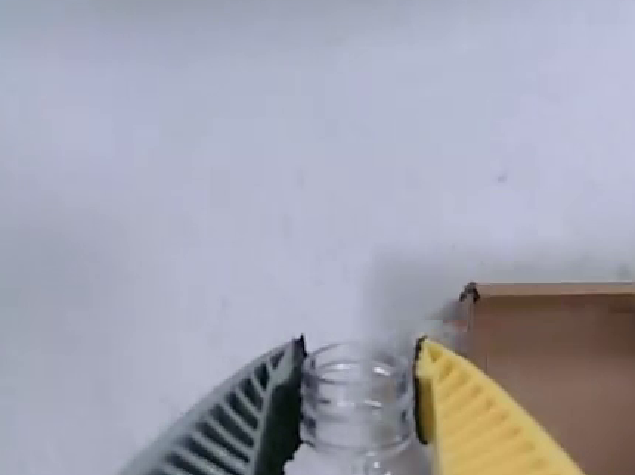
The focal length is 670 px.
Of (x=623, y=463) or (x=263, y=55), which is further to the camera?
(x=263, y=55)

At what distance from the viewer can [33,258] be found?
311 mm

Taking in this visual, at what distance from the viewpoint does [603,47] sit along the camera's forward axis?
0.31 meters

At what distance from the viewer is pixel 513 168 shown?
301 millimetres

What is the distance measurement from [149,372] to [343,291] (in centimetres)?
9.1

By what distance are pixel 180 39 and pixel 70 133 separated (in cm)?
6.8

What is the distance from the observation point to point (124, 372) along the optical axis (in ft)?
0.97

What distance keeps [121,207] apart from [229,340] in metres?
0.08

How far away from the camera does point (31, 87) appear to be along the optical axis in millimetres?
328

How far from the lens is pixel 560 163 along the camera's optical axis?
0.30 meters

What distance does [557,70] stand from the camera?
0.31m

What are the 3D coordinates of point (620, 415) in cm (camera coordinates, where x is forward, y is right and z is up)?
(27.3, 13.0, -7.6)

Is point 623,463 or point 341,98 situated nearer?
point 623,463

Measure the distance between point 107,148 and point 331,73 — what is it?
0.360ft

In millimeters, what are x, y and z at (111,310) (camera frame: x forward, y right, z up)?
(304, -91, -33)

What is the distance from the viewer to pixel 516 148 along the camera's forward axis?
0.30 metres

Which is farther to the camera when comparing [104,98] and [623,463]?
[104,98]
